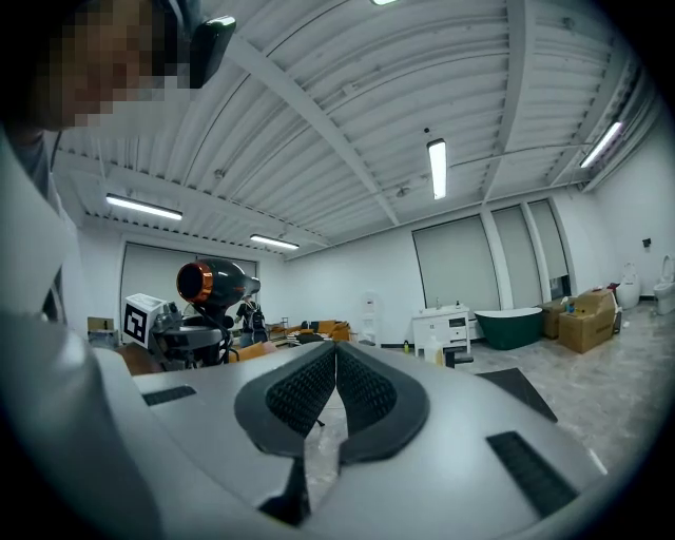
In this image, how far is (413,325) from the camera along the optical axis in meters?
2.39

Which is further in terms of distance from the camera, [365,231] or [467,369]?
[365,231]

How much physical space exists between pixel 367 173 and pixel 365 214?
1.24 metres

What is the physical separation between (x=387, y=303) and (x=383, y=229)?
150.5 centimetres

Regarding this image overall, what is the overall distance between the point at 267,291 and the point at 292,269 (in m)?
0.96

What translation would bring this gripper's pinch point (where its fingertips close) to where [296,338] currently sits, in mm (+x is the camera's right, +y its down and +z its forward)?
(-906, 1643, 3358)

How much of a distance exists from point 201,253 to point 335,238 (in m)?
3.15

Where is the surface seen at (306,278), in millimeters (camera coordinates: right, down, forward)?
(-809, 378, 4270)

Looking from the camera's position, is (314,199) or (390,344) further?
(390,344)

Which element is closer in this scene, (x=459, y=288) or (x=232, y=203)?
(x=232, y=203)

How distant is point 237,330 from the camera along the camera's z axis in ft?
11.18

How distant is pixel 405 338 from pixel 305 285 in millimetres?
2765

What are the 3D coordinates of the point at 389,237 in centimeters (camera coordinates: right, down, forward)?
(112.3, -57.2, 324.1)

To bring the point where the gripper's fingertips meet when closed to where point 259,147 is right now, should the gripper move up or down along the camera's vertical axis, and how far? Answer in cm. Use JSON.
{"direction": "up", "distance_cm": 117.1}

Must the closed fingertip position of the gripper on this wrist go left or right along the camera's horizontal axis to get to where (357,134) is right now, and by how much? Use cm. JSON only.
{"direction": "right", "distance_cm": 19.8}

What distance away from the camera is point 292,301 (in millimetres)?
4435

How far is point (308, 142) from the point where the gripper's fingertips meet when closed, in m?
1.71

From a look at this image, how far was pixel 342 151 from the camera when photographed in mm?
1288

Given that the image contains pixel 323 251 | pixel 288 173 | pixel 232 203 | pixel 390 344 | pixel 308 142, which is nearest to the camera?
pixel 308 142

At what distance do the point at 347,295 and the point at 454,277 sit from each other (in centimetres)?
221.7

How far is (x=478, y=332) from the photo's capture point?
2.10 meters

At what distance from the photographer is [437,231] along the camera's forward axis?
2.77 metres

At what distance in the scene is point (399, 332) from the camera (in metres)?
2.87

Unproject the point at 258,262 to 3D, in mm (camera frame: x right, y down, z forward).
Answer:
(-2099, -79, 4095)

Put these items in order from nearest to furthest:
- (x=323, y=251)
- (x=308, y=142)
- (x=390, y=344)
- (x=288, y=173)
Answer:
(x=308, y=142), (x=288, y=173), (x=390, y=344), (x=323, y=251)

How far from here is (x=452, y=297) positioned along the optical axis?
251.1 centimetres

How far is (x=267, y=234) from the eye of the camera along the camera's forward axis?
10.801 ft
